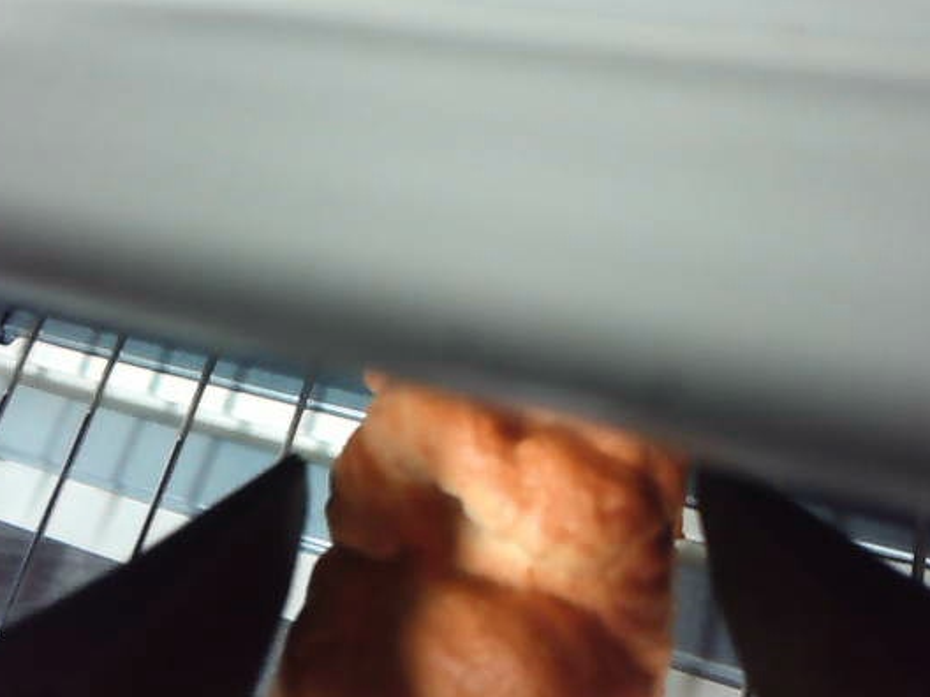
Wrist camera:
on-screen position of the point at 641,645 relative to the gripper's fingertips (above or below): Below.
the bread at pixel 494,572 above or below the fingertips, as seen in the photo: Below.
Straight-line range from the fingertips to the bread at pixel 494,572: 26 millimetres.
